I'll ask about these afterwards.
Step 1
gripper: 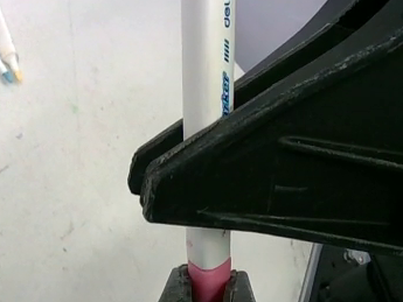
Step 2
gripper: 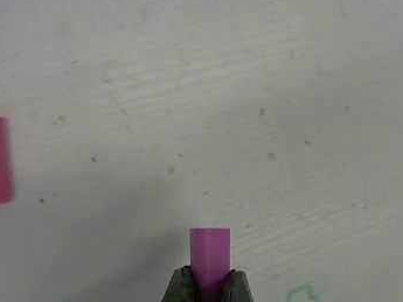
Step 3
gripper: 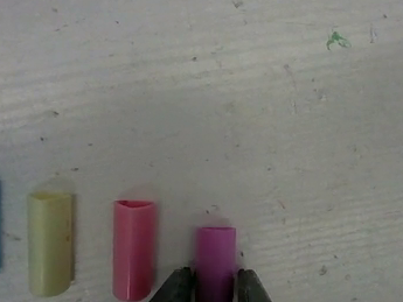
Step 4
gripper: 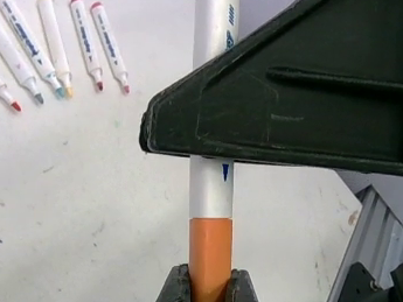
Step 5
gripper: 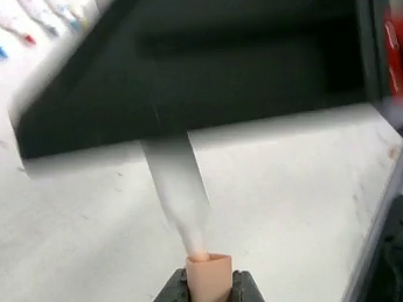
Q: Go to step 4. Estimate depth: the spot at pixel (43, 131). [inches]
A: About 14.5 in.
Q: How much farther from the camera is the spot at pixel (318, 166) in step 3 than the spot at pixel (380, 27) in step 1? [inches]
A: 1.5 in.
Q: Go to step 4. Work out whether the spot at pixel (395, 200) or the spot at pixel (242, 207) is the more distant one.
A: The spot at pixel (395, 200).
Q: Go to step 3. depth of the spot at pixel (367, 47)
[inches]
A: About 5.8 in.
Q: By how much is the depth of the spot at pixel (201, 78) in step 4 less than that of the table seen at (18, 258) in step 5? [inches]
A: 5.6 in.
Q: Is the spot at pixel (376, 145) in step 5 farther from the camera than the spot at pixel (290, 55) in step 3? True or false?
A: True.
